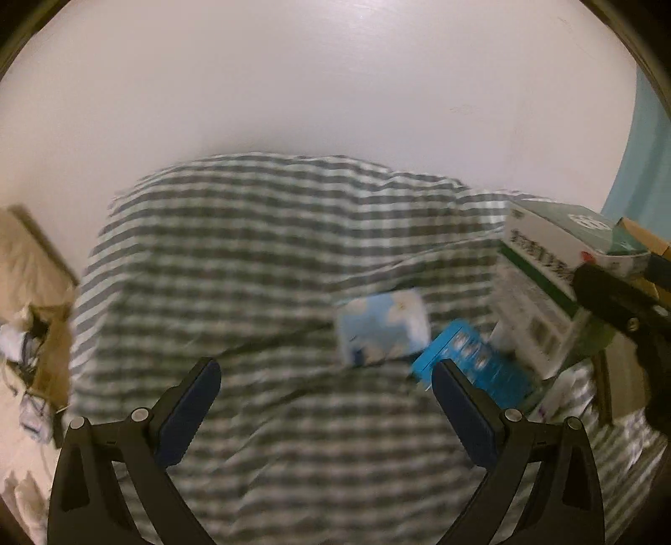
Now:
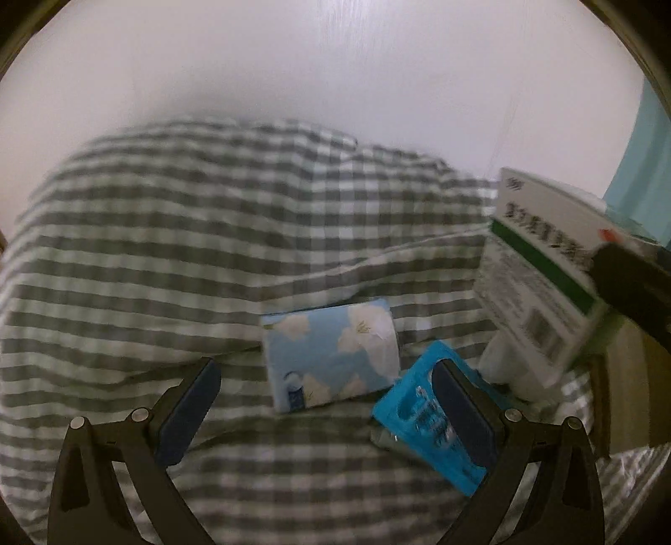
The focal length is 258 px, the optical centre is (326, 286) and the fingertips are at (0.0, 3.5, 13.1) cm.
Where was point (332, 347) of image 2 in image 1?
[382, 321]
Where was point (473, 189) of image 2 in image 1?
[483, 202]
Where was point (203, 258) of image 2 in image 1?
[285, 262]
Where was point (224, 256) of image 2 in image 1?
[301, 261]
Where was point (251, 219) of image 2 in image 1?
[318, 234]
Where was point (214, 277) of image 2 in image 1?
[295, 276]
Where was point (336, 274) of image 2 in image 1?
[381, 272]
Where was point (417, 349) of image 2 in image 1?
[441, 326]
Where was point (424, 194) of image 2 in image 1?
[443, 210]
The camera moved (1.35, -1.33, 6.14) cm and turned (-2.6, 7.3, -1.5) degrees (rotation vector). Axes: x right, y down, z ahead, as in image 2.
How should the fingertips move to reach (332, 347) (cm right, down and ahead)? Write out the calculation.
In image 1: (382, 321)
Lens distortion: small
With the camera's turn undone = (382, 321) rotated by (2.6, -7.3, 1.5) degrees = (347, 310)
Disparity in y = 310 - 347 = -37 px
Pixels from centre = 310 - 286 = 24 px
Depth = (focal length * move down - pixels from centre * move ahead) / disparity = (258 * (-1.33) - 24 * 6.14) / (-37) = (-343.14 - 147.36) / (-37) = -490.5 / (-37) = 13.3 cm
Right of the camera = (x - centre x) * depth / focal length = (332 - 326) * 13.3 / 258 = 0.3 cm
Down from the camera = (y - centre y) * depth / focal length = (347 - 286) * 13.3 / 258 = 3.1 cm
Offset = (right, down, depth) - fingertips = (0.3, 3.1, 13.3) - (0.0, 3.5, 13.1) = (0.3, -0.4, 0.2) cm
Between the fingers? yes
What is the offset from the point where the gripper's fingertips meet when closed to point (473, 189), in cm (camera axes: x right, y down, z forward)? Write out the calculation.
In image 1: (483, 202)
Lens distortion: too large to triangulate
Depth: about 19.7 cm
Right of the camera: about 13.4 cm
Down from the camera: about -8.9 cm
Offset = (right, down, depth) - fingertips = (13.4, -8.9, 19.7) - (0.0, 3.5, 13.1) = (13.4, -12.4, 6.6) cm
Between the fingers? no
